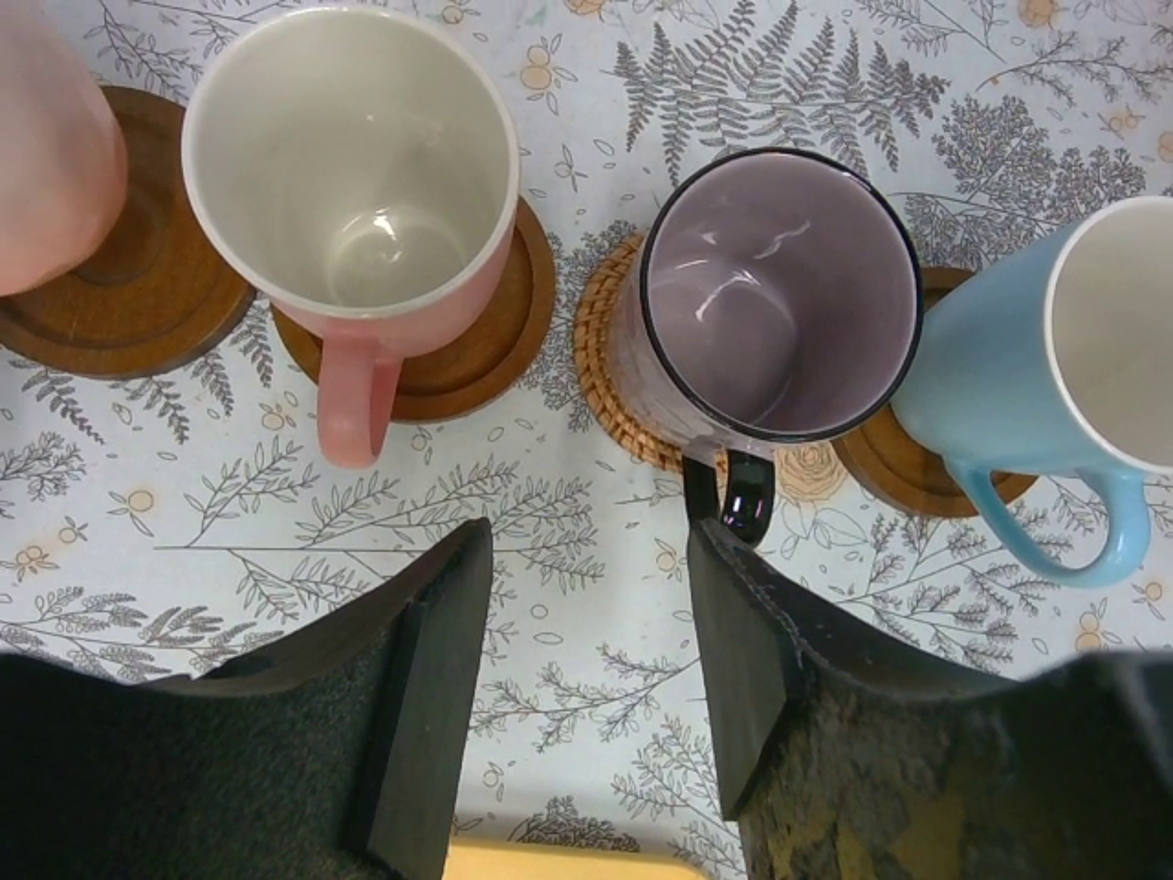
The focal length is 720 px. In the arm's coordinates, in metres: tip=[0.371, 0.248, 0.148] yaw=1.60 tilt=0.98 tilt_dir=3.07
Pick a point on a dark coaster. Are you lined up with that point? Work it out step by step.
Dark coaster: pixel (156, 297)
Where the gripper would land, going straight down: (545, 529)
Error right in the image ≈ -0.146 m
Error up in the image ≈ 0.086 m
Image right, in the arm's axes = (cos(yaw), sin(yaw)) = (cos(1.60), sin(1.60)) = (-0.029, 1.000)
Image up, in the arm's axes = (-sin(yaw), cos(yaw)) = (-1.000, -0.029)
Move = error right × image right + error up × image up = -0.146 × (-0.029, 1.000) + 0.086 × (-1.000, -0.029) = (-0.082, -0.148) m
Target = tip + move = (0.371, 0.248) + (-0.082, -0.148) = (0.289, 0.100) m
Distance to move = √((-0.082)² + (-0.148)²) = 0.169 m
Lined up (within 0.02 m)? 0.169 ≥ 0.02, so no
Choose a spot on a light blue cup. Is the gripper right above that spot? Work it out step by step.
Light blue cup: pixel (1040, 374)
Where the gripper would land, going straight down: (545, 529)
Error right in the image ≈ 0.136 m
Error up in the image ≈ 0.044 m
Image right, in the arm's axes = (cos(yaw), sin(yaw)) = (cos(1.60), sin(1.60)) = (-0.029, 1.000)
Image up, in the arm's axes = (-sin(yaw), cos(yaw)) = (-1.000, -0.029)
Move = error right × image right + error up × image up = 0.136 × (-0.029, 1.000) + 0.044 × (-1.000, -0.029) = (-0.048, 0.135) m
Target = tip + move = (0.371, 0.248) + (-0.048, 0.135) = (0.323, 0.383) m
Distance to move = √((-0.048)² + 0.135²) = 0.143 m
Lined up (within 0.02 m)? 0.143 ≥ 0.02, so no
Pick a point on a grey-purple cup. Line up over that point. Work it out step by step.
Grey-purple cup: pixel (767, 319)
Where the gripper would land, going straight down: (545, 529)
Error right in the image ≈ 0.090 m
Error up in the image ≈ 0.084 m
Image right, in the arm's axes = (cos(yaw), sin(yaw)) = (cos(1.60), sin(1.60)) = (-0.029, 1.000)
Image up, in the arm's axes = (-sin(yaw), cos(yaw)) = (-1.000, -0.029)
Move = error right × image right + error up × image up = 0.090 × (-0.029, 1.000) + 0.084 × (-1.000, -0.029) = (-0.087, 0.088) m
Target = tip + move = (0.371, 0.248) + (-0.087, 0.088) = (0.284, 0.336) m
Distance to move = √((-0.087)² + 0.088²) = 0.124 m
Already lined up (within 0.02 m)? 0.124 ≥ 0.02, so no
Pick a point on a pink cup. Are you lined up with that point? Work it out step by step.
Pink cup: pixel (352, 165)
Where the gripper would land, going straight down: (545, 529)
Error right in the image ≈ -0.068 m
Error up in the image ≈ 0.122 m
Image right, in the arm's axes = (cos(yaw), sin(yaw)) = (cos(1.60), sin(1.60)) = (-0.029, 1.000)
Image up, in the arm's axes = (-sin(yaw), cos(yaw)) = (-1.000, -0.029)
Move = error right × image right + error up × image up = -0.068 × (-0.029, 1.000) + 0.122 × (-1.000, -0.029) = (-0.120, -0.072) m
Target = tip + move = (0.371, 0.248) + (-0.120, -0.072) = (0.251, 0.176) m
Distance to move = √((-0.120)² + (-0.072)²) = 0.140 m
Lined up (within 0.02 m)? 0.140 ≥ 0.02, so no
